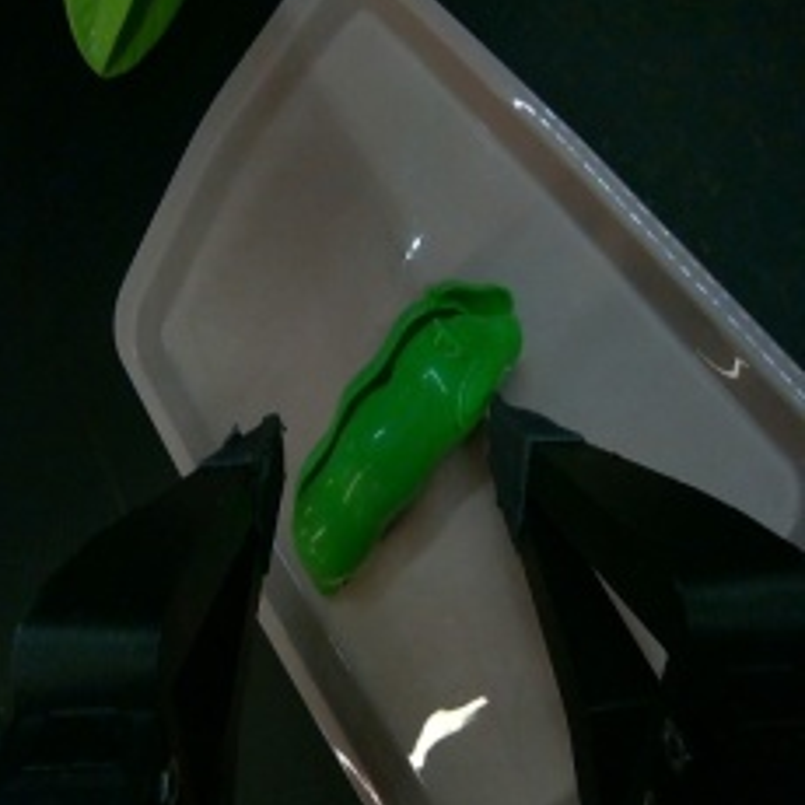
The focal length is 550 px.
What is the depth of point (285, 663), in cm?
17.7
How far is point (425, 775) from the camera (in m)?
0.159
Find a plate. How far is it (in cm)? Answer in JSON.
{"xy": [274, 134], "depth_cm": 20.3}
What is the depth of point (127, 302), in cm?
21.4
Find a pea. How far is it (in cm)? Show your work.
Position in the image: (407, 435)
Endpoints: (348, 392), (438, 458)
Size in the image = sqrt((438 - 348)^2 + (458 - 392)^2) = 112 px
Physical size ≈ 2.9 cm
Distance = focal length * physical size / size in the image = 550 * 2.9 / 112 = 14.2 cm
